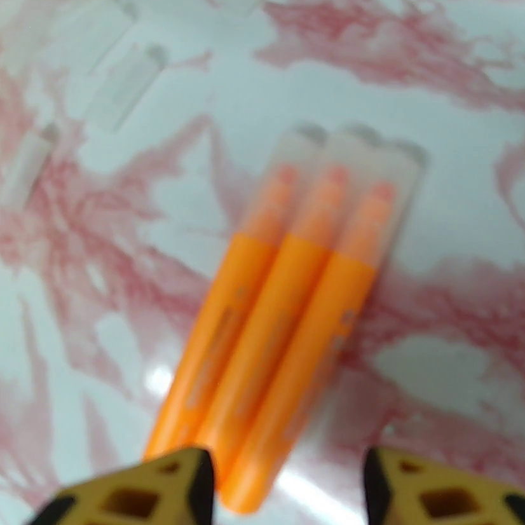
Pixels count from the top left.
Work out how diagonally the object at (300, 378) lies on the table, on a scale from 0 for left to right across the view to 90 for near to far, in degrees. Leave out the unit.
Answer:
66
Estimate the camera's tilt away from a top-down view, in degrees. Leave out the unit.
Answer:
17
